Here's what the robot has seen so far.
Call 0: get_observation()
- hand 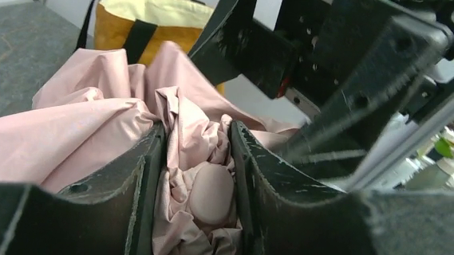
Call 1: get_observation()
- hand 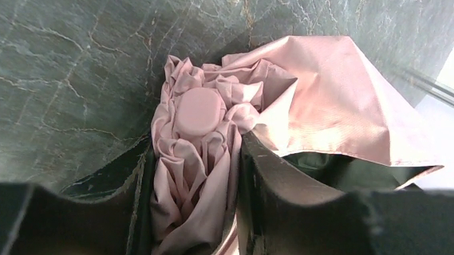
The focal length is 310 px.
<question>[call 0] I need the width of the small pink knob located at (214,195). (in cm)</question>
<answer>1.7 centimetres</answer>
